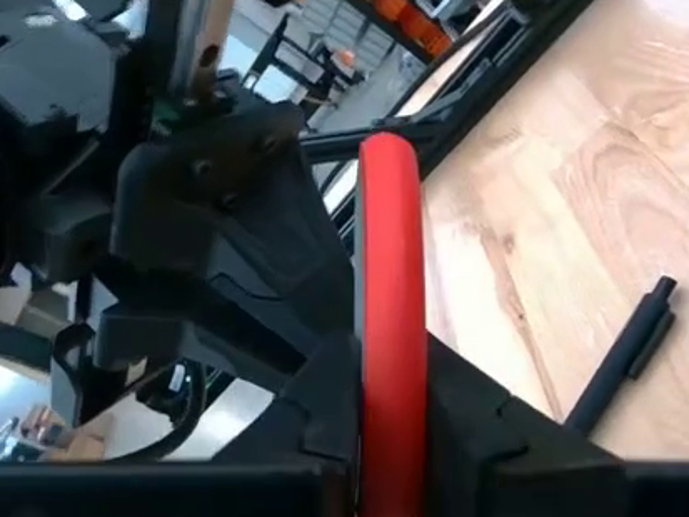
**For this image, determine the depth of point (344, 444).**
approximately 2.4 in

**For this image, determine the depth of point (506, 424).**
approximately 2.6 in

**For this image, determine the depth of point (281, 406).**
approximately 2.8 in

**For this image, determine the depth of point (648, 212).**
approximately 9.8 in

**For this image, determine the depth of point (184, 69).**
approximately 4.8 in

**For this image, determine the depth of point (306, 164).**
approximately 5.9 in

